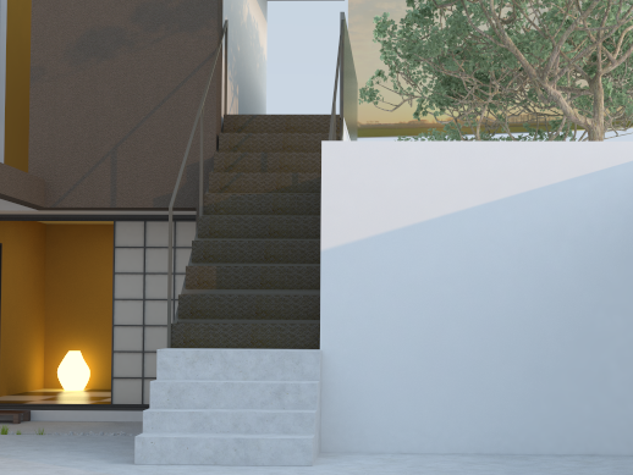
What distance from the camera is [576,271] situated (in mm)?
7640

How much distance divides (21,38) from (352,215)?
21.9 ft

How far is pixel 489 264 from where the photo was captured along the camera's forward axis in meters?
7.69

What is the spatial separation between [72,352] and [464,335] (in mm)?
6967

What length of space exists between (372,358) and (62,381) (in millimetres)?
6568

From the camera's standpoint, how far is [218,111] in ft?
33.6

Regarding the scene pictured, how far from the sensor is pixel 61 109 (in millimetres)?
10241

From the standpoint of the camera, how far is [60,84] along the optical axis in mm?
10258

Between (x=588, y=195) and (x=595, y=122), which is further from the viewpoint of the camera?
(x=595, y=122)

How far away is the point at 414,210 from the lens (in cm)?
777

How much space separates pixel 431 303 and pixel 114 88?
413 cm

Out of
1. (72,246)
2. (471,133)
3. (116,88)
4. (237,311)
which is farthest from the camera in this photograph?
(471,133)

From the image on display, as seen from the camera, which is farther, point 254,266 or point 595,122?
point 595,122

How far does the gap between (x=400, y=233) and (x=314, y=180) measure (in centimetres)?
192

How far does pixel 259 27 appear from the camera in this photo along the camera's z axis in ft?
43.2

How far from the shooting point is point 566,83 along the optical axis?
49.0 feet

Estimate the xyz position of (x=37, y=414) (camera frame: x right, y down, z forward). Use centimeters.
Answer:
(-274, 175, 1072)

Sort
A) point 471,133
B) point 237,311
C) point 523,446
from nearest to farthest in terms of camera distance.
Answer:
point 523,446
point 237,311
point 471,133

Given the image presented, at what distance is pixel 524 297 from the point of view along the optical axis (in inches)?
301

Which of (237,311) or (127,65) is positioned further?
(127,65)

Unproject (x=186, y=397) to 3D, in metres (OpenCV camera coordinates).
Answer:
(-0.89, 1.10, 7.43)

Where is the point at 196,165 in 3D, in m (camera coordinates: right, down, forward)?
(-1.11, -0.66, 10.10)

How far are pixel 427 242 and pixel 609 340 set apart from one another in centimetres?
148
